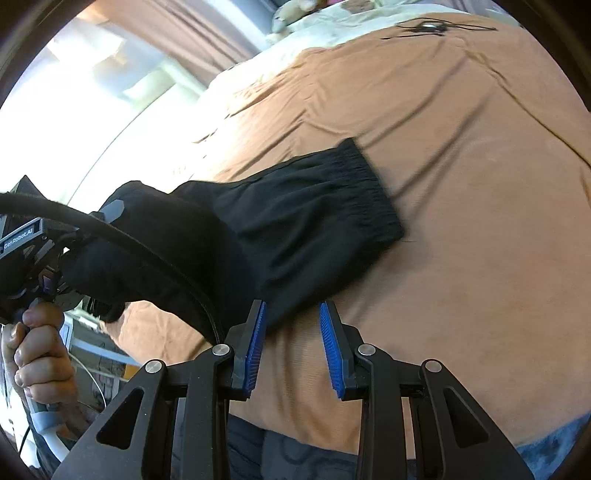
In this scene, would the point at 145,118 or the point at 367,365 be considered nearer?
the point at 367,365

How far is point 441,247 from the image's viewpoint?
146 millimetres

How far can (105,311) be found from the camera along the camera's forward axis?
18.72 inches

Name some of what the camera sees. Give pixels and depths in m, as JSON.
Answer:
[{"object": "rust-orange bedspread", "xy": [462, 184], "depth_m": 0.157}]

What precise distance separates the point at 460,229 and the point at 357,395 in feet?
0.480

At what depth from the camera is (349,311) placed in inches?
6.61

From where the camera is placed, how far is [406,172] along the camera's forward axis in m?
0.199

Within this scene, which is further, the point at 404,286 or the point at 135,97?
the point at 135,97

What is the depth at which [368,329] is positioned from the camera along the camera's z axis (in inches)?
5.94

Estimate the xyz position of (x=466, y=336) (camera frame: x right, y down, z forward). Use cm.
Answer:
(10.5, 5.1, 10.4)

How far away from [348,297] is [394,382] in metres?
0.119

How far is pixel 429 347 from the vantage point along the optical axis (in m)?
0.118

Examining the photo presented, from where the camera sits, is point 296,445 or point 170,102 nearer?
point 296,445

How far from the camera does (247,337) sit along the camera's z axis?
0.082m

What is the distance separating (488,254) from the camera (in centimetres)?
11.9

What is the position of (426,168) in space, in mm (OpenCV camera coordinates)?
(129, -79, 187)

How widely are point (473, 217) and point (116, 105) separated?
5.305 feet

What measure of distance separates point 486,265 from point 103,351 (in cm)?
107.4
